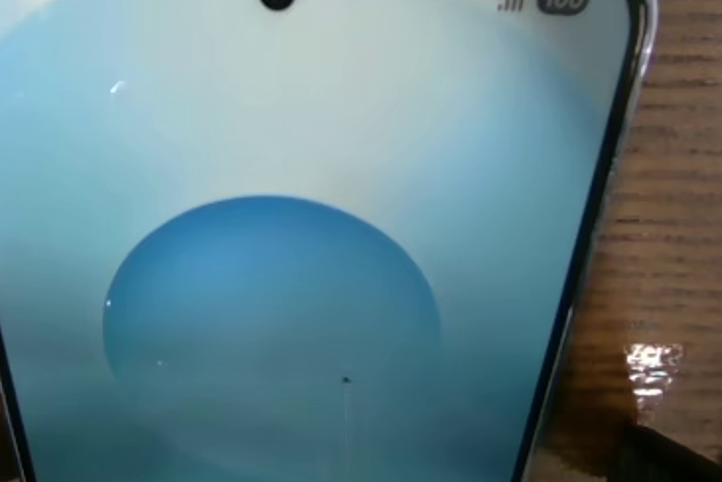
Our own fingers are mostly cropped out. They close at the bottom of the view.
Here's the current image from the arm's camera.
- How far off is the phone near (x=279, y=121) from the hand's fingertips? Report lengths in centimetres. Format: JSON
- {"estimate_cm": 5.3}
